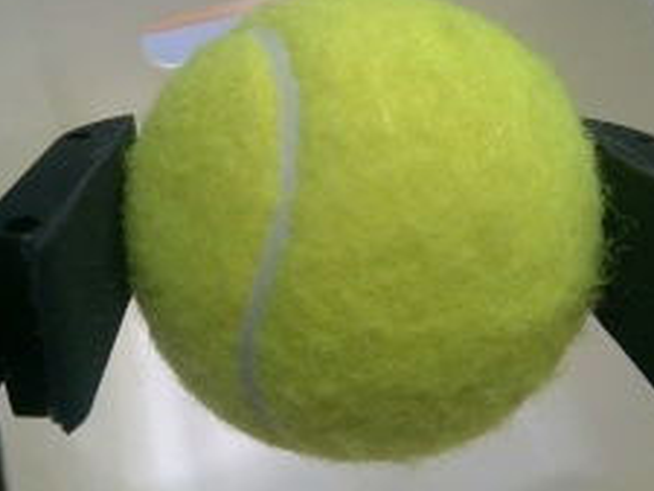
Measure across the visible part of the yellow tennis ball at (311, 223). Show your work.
Real size ~ 6.8 cm
Opposite edges: (126, 223), (600, 223)
Size in pixels = 600 - 126 = 474 px
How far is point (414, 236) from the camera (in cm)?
7.6
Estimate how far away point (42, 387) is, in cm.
8.1
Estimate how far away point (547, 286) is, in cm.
8.2
